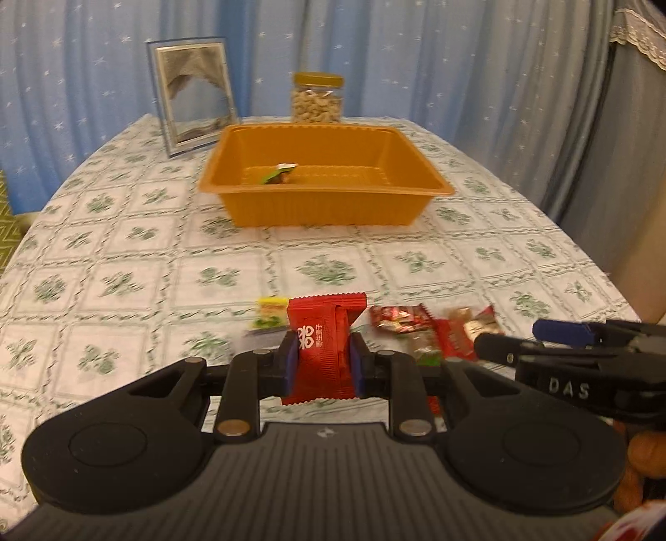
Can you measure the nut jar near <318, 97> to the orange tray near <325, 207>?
around 292 mm

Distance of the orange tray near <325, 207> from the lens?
around 323 mm

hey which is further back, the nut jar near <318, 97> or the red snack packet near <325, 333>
the nut jar

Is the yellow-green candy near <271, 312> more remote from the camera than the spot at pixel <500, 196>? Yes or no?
no

